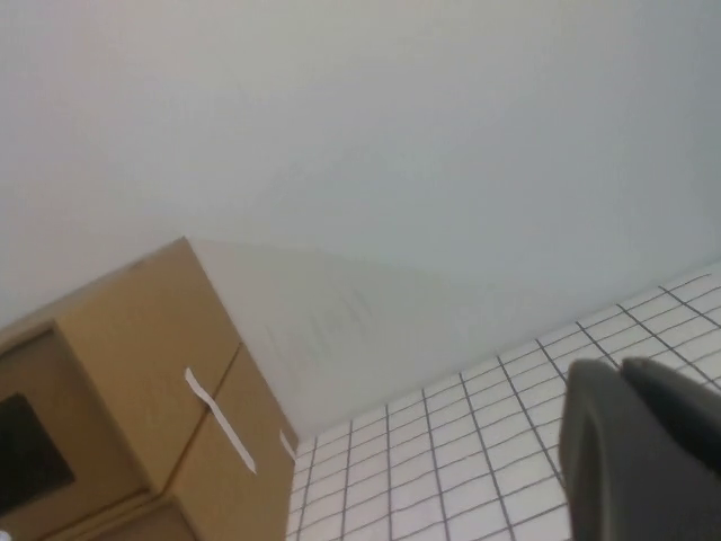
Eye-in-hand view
Question: Give the pixel coordinates of the plain pale wall.
Answer: (395, 135)

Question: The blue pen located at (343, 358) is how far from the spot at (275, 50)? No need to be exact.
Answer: I can't find the blue pen in this picture.

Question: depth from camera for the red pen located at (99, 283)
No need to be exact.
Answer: I can't tell, because I don't see any red pen.

Question: Is the spot at (67, 139) out past 200 cm from the camera? (Y/N)
Answer: N.

